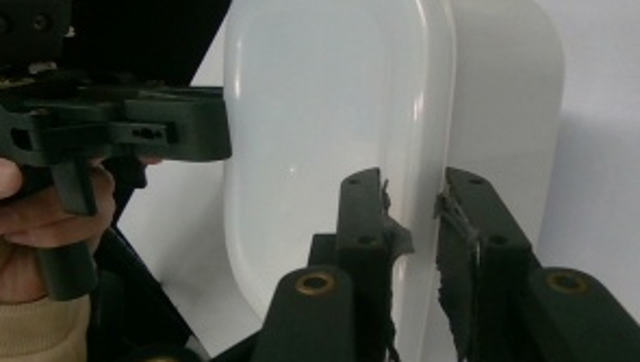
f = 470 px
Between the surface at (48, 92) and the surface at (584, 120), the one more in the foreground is the surface at (584, 120).
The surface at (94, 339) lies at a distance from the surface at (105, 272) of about 8.1 cm.
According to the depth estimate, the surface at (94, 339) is 37.7 cm from the camera.
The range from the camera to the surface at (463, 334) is 7.9 cm.
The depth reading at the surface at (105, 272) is 44.5 cm.
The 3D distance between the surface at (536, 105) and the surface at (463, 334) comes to 8.1 cm.
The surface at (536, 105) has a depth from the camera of 13.1 cm.
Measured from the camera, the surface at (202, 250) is 35.3 cm away.
